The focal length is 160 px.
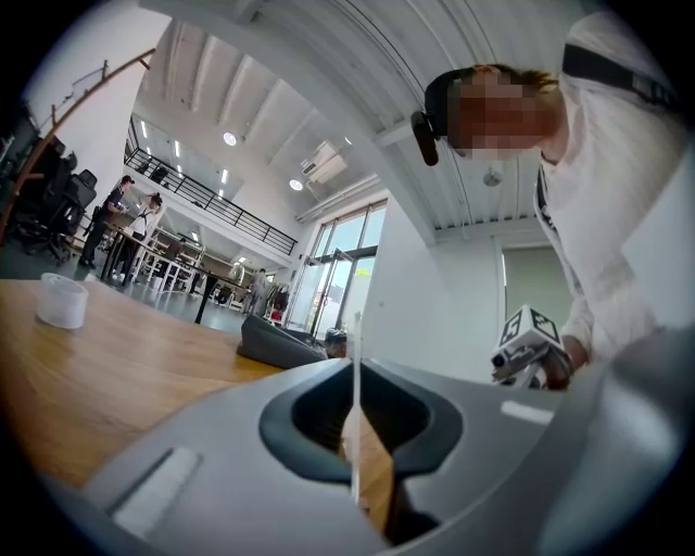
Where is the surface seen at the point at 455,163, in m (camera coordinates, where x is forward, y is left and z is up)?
(1.425, -1.173, 1.280)

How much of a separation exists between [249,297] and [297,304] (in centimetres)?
160.2

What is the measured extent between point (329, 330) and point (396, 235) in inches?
97.22

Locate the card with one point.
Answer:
(355, 405)

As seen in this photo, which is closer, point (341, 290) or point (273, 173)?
point (341, 290)

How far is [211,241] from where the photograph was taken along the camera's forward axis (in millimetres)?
5289

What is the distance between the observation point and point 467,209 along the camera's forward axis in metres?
1.945

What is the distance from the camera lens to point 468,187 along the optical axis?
1.676 meters

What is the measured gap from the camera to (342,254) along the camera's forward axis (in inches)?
160.53

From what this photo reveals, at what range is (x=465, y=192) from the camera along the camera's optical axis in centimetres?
176.6

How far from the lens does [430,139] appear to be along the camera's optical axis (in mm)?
216

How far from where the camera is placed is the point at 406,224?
10.698 ft

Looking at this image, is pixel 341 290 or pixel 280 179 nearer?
pixel 341 290

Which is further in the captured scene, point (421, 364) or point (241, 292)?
point (241, 292)

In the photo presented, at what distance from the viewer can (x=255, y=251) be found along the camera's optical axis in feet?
17.605

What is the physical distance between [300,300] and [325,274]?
3.692 feet

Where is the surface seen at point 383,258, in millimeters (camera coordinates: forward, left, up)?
(3361, -696, 390)

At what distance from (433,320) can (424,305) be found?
0.292 m
